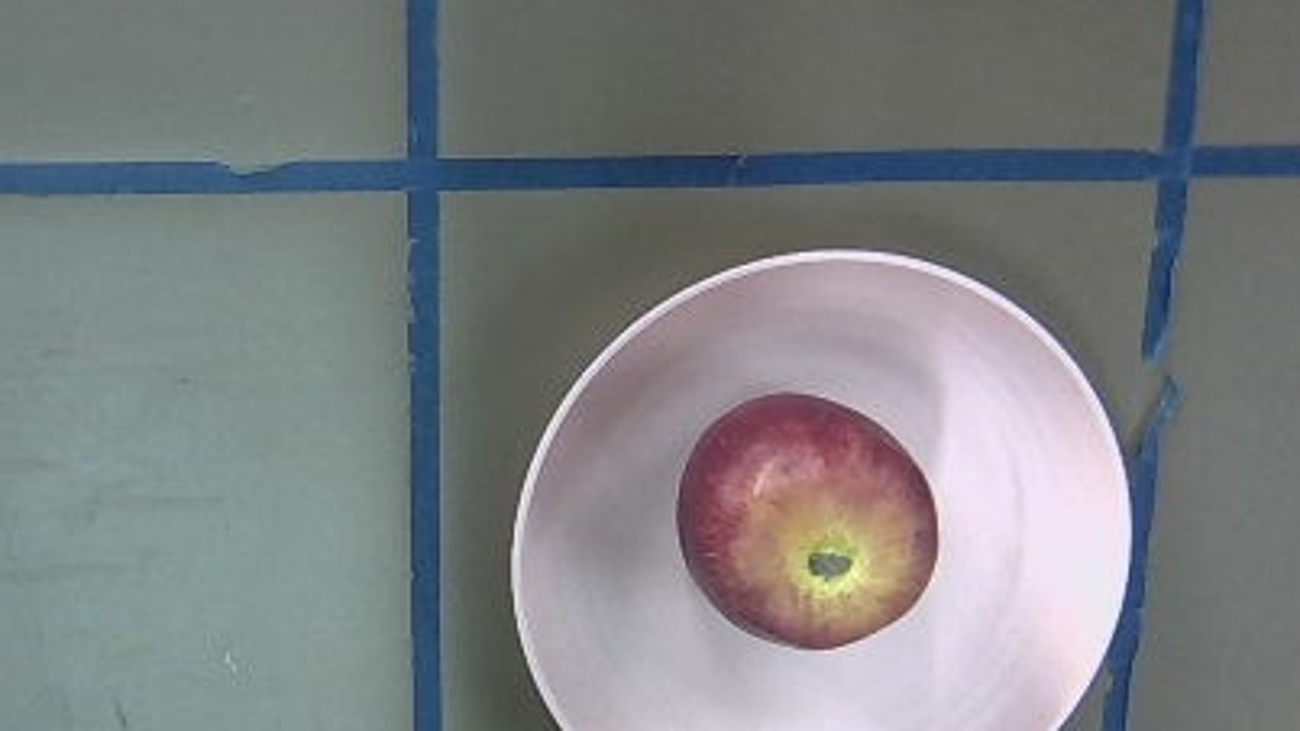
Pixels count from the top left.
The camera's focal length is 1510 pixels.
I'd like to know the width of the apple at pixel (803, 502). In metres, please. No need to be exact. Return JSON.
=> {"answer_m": 0.08}
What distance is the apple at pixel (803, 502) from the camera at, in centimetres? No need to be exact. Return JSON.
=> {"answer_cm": 42}
